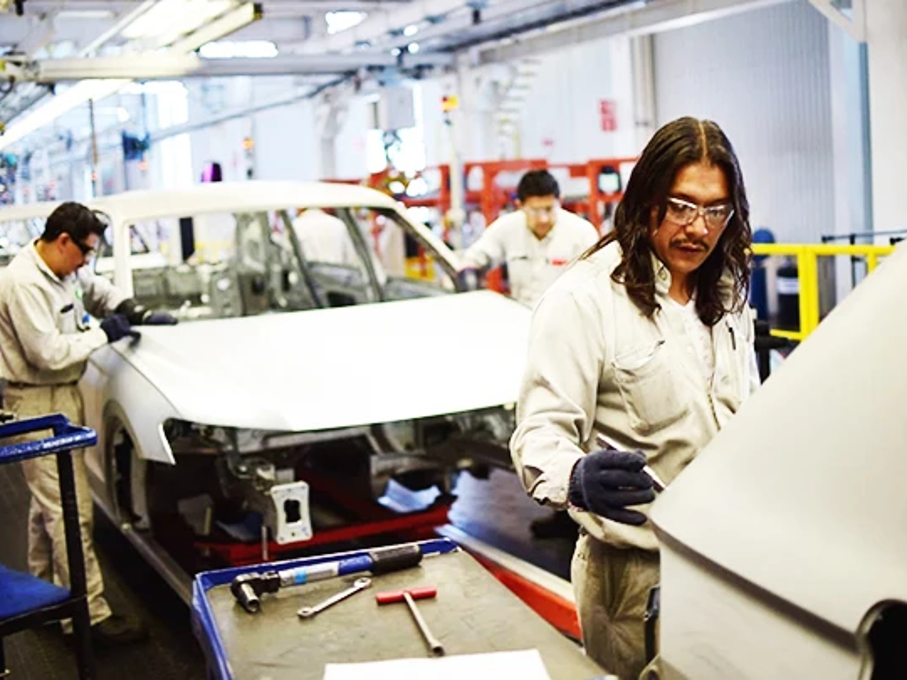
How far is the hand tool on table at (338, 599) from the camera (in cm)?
247.1
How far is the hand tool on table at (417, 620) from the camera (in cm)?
246.7
